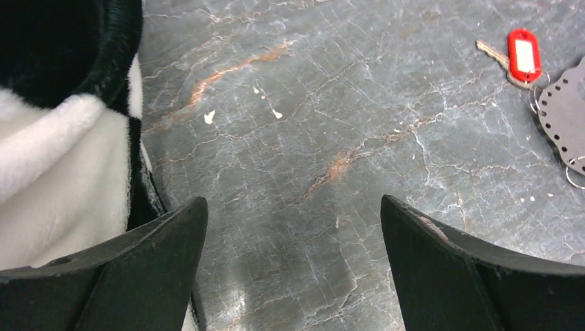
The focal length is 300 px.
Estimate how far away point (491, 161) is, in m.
0.208
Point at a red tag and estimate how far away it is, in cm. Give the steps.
Location: (523, 43)
Opposite edges: (509, 56), (539, 55)
Apparent size = √((539 - 509)² + (56 - 55)²) = 30 px
Physical size ≈ 2.4 cm
Depth = focal length · physical size / apparent size = 300 · 2.4 / 30 = 24.0 cm
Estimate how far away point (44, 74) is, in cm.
11.3
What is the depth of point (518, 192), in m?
0.202
